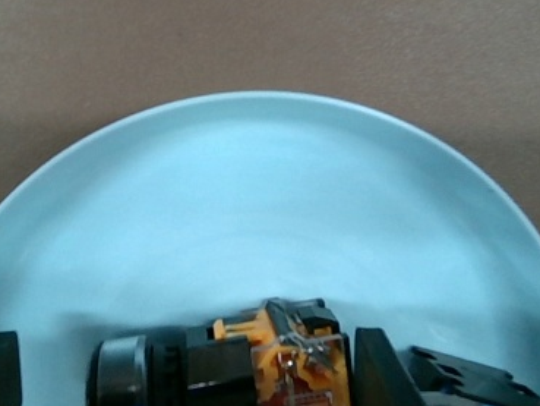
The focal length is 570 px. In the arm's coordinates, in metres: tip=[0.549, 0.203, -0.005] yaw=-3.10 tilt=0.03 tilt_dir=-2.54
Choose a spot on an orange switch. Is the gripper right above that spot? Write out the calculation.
Orange switch: at (221, 400)
Going straight down, the gripper lands at: (190, 340)
Offset right in the image ≈ 0.009 m
Offset up in the image ≈ 0.003 m
Image right, in the arm's axes = (cos(yaw), sin(yaw)) = (cos(-3.10), sin(-3.10)) = (-0.999, -0.042)
Image up, in the arm's axes = (-sin(yaw), cos(yaw)) = (0.042, -0.999)
Move = offset right × image right + offset up × image up = 0.009 × (-0.999, -0.042) + 0.003 × (0.042, -0.999) = (-0.009, -0.003) m
New position = tip + move = (0.549, 0.203) + (-0.009, -0.003) = (0.540, 0.200) m
Length of the move = √((-0.009)² + (-0.003)²) = 0.009 m
Lined up (within 0.02 m)? 0.009 < 0.02, so yes
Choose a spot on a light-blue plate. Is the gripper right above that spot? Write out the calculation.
Light-blue plate: at (252, 210)
Going straight down, the gripper lands at: (190, 340)
Offset right in the image ≈ 0.020 m
Offset up in the image ≈ 0.037 m
Image right, in the arm's axes = (cos(yaw), sin(yaw)) = (cos(-3.10), sin(-3.10)) = (-0.999, -0.042)
Image up, in the arm's axes = (-sin(yaw), cos(yaw)) = (0.042, -0.999)
Move = offset right × image right + offset up × image up = 0.020 × (-0.999, -0.042) + 0.037 × (0.042, -0.999) = (-0.018, -0.038) m
New position = tip + move = (0.549, 0.203) + (-0.018, -0.038) = (0.531, 0.165) m
Length of the move = √((-0.018)² + (-0.038)²) = 0.042 m
Lined up (within 0.02 m)? 0.042 ≥ 0.02, so no
